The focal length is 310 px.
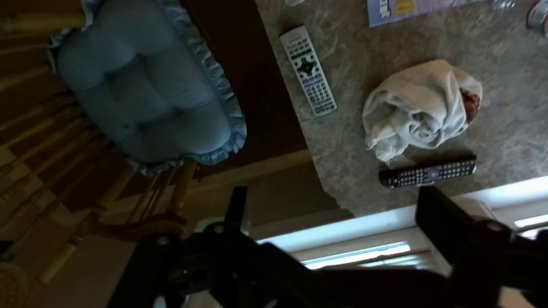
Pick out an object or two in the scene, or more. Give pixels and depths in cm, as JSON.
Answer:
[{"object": "white towel", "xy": [421, 105], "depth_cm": 59.8}, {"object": "blue cushion", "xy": [149, 81], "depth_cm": 77.7}, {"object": "table", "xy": [343, 149], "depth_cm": 73.5}, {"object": "grey remote control", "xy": [308, 70], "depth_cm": 60.6}, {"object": "black remote", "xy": [428, 171], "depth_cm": 73.2}]

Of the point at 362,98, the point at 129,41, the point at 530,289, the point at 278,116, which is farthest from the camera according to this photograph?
the point at 278,116

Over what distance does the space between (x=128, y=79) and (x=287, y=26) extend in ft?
1.475

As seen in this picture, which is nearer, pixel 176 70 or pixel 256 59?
pixel 176 70

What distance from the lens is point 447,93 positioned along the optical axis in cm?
58.6

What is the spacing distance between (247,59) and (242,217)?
112.2 centimetres

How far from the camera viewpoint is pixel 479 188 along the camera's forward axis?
2.585 ft

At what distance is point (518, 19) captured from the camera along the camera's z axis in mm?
564

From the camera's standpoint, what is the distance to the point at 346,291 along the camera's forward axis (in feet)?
0.251

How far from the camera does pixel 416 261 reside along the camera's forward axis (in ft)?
2.797

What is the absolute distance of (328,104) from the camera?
656 millimetres

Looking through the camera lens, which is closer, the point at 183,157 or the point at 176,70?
the point at 176,70

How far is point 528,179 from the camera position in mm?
766

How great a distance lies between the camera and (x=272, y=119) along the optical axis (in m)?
1.315

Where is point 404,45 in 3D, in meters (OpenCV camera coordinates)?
(0.243, -0.212, 0.597)

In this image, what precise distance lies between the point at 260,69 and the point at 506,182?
0.854m

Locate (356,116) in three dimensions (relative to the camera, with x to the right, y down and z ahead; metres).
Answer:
(0.176, -0.088, 0.687)

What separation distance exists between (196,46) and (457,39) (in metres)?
0.544
